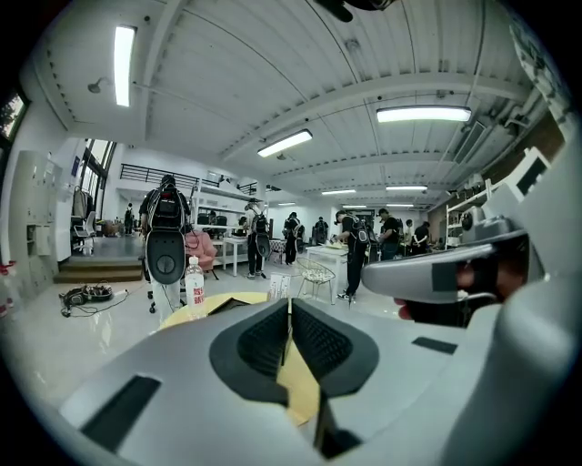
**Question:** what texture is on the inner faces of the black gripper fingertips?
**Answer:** ridged, grid-like texture

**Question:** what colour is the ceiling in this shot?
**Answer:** The ceiling is white or pale grey.

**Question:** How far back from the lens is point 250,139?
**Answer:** about 2.26 meters

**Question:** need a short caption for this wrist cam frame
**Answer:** Gripper's fisheye view of a busy workshop

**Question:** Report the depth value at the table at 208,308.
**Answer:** about 0.46 meters

